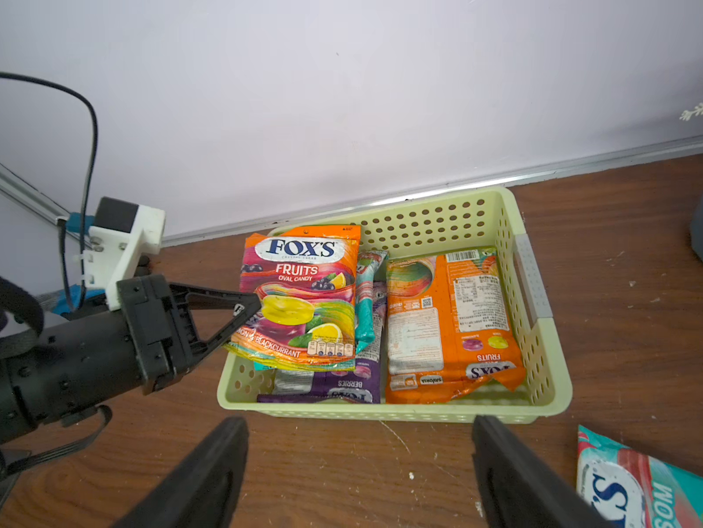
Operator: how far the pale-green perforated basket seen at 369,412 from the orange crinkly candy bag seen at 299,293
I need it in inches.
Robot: 5.0 inches
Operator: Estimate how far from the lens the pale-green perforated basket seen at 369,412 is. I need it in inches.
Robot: 9.8 inches
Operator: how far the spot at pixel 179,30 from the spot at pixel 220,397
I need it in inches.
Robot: 15.0 inches
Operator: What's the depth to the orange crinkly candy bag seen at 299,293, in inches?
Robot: 12.2 inches
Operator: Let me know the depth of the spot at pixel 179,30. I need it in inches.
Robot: 13.1 inches
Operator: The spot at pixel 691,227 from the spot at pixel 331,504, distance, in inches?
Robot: 17.6 inches
